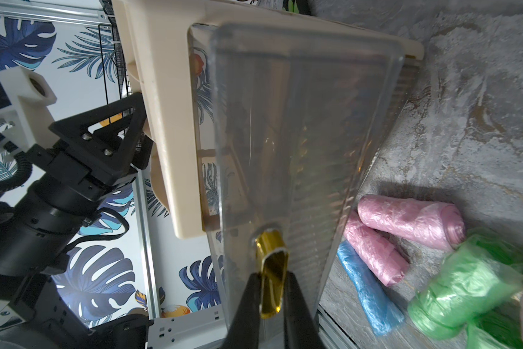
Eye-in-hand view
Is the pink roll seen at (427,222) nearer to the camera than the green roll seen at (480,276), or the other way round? The green roll.
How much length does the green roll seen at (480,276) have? 111 mm.
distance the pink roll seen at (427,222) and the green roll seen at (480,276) 49 mm.
